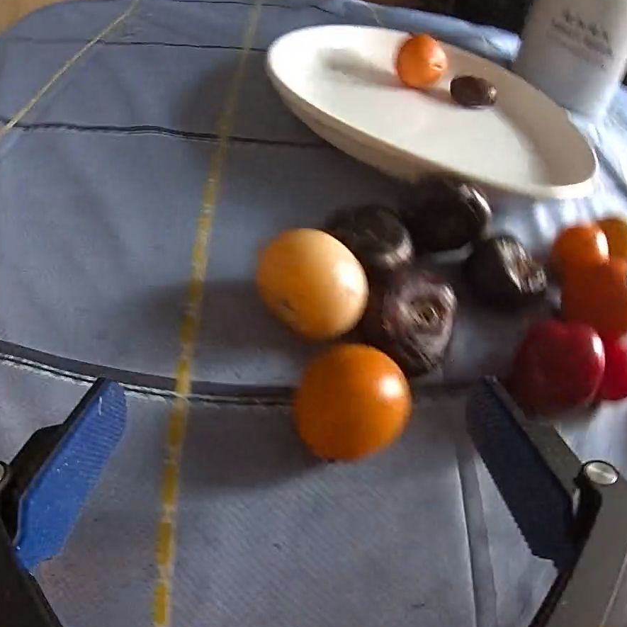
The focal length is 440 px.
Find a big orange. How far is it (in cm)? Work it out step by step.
Pixel: (354, 397)
Edges: (299, 435), (400, 370)
Apparent size = sqrt((400 - 299)**2 + (435 - 370)**2) = 120 px
Physical size ~ 3.6 cm
Depth = focal length * physical size / apparent size = 440 * 3.6 / 120 = 13.2 cm
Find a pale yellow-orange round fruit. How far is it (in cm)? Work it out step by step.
Pixel: (310, 281)
Edges: (265, 247), (360, 317)
Apparent size = sqrt((360 - 265)**2 + (317 - 247)**2) = 118 px
Physical size ~ 4.2 cm
Depth = focal length * physical size / apparent size = 440 * 4.2 / 118 = 15.7 cm
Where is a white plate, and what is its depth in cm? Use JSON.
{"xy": [334, 74], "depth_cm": 33.0}
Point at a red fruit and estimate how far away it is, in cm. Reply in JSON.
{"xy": [621, 377], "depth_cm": 14.8}
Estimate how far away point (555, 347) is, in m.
0.142
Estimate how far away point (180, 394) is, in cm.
15.0
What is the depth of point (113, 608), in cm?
9.3
